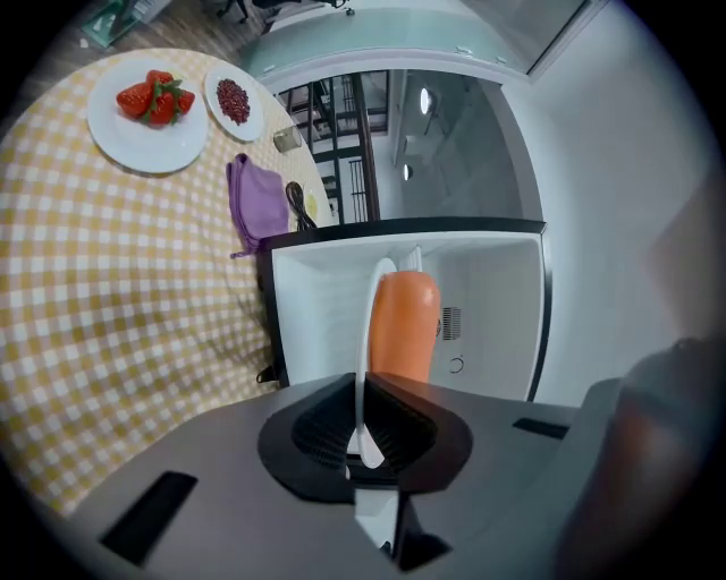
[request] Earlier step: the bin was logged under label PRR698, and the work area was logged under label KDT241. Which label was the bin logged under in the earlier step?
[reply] The bin was logged under label PRR698.
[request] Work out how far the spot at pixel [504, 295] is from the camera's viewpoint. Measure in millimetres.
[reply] roughly 279 millimeters
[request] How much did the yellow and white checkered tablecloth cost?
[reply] I can't tell what the tablecloth cost from this photo.
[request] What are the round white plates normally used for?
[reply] They are normally used for holding and serving food.
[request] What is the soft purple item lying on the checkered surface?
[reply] A folded cloth
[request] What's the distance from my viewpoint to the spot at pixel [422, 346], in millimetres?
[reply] roughly 114 millimeters
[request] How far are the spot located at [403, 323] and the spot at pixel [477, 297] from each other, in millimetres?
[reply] roughly 360 millimeters
